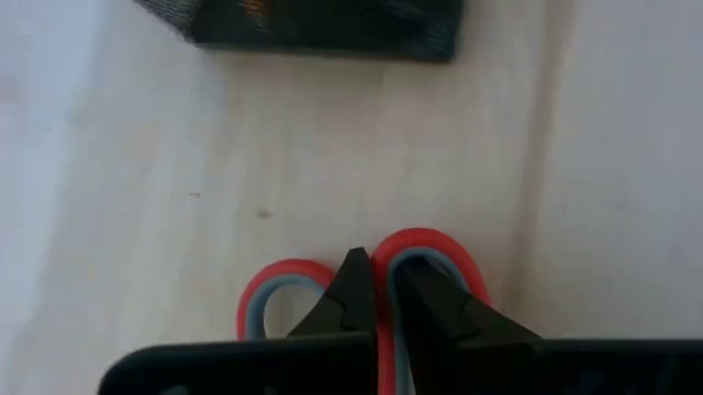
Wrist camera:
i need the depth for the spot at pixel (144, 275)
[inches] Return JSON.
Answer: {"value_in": 5.5}
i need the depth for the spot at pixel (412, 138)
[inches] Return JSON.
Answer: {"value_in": 4.6}
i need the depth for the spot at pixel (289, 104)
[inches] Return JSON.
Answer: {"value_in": 5.1}
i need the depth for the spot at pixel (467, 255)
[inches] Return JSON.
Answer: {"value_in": 4.0}
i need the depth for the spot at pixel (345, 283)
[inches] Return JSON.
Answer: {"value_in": 3.2}
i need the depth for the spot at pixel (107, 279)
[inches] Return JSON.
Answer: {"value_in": 5.7}
